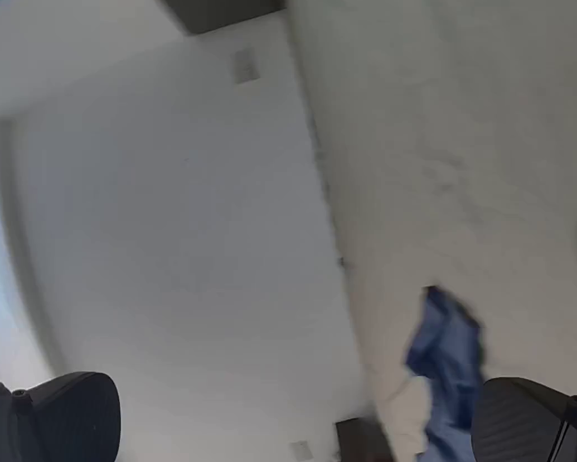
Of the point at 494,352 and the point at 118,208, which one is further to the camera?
the point at 118,208

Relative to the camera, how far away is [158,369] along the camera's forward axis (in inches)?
61.64

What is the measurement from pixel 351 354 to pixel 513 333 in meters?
1.372

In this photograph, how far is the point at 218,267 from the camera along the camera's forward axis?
149.9 centimetres

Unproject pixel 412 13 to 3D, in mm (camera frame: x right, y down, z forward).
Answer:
(107, -189, 218)

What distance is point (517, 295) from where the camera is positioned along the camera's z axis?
0.713ft

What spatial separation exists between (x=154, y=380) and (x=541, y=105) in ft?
6.334

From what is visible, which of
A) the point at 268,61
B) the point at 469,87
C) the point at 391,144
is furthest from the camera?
the point at 268,61

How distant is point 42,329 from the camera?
1556 mm

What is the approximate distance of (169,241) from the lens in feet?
4.940

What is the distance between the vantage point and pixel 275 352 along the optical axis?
151.6 centimetres

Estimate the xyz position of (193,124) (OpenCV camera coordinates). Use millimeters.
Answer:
(-468, -516, 1450)

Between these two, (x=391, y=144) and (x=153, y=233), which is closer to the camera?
(x=391, y=144)

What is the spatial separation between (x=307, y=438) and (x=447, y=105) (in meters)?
1.840

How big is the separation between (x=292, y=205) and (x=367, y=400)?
110.6 centimetres

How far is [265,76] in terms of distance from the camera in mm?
1406

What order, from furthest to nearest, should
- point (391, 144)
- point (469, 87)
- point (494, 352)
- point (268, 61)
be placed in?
point (268, 61)
point (391, 144)
point (494, 352)
point (469, 87)

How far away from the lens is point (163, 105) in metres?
1.450

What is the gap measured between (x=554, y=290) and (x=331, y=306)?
1.351 meters

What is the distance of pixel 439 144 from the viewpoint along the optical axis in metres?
0.281

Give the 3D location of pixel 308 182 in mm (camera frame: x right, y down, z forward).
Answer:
(92, -224, 1439)

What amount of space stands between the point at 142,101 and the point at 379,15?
151.9 centimetres

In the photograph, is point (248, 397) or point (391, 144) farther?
point (248, 397)
